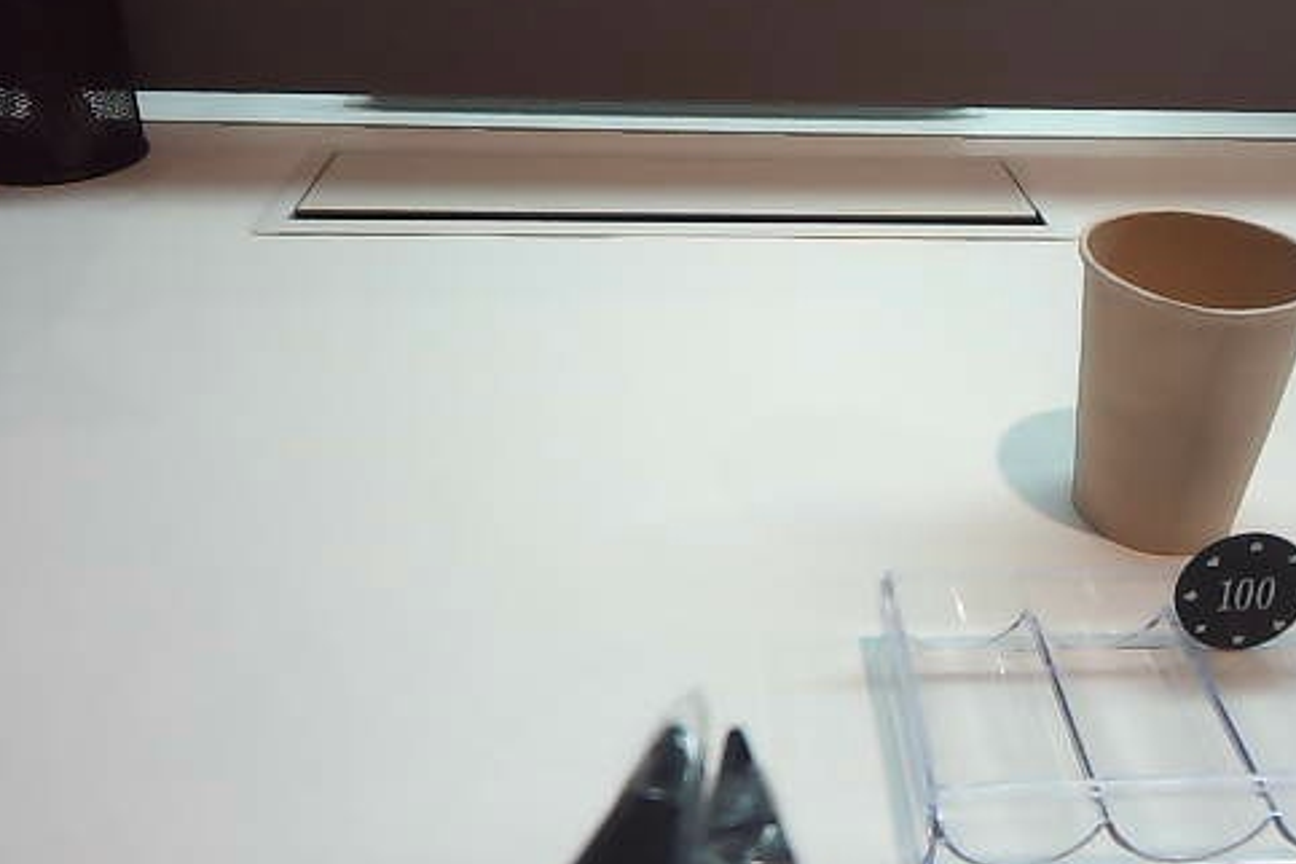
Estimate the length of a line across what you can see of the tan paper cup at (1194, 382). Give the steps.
Real span ≈ 5.8 cm
Edge pixels: (1083, 379), (1284, 386)
Span in pixels = sqrt((1284 - 1083)^2 + (386 - 379)^2) = 201 px
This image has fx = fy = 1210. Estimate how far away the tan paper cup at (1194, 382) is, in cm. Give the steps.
Depth = focal length * real span / span in pixels = 1210 * 5.8 / 201 = 34.9 cm
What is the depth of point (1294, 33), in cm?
72.3
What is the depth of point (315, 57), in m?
0.662
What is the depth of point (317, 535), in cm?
37.3
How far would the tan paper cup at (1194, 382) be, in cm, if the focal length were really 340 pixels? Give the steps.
Depth = focal length * real span / span in pixels = 340 * 5.8 / 201 = 9.8 cm
